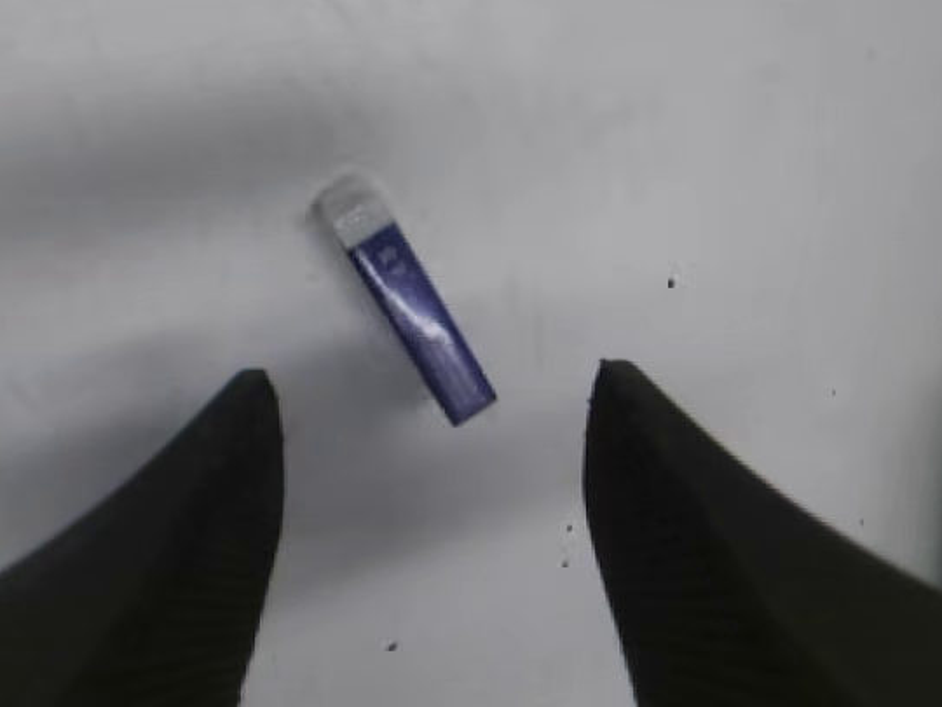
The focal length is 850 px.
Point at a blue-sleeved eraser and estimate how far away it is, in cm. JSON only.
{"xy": [405, 302], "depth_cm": 16.2}
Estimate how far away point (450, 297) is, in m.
0.181
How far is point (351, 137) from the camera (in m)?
0.166
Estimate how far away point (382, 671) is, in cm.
20.0
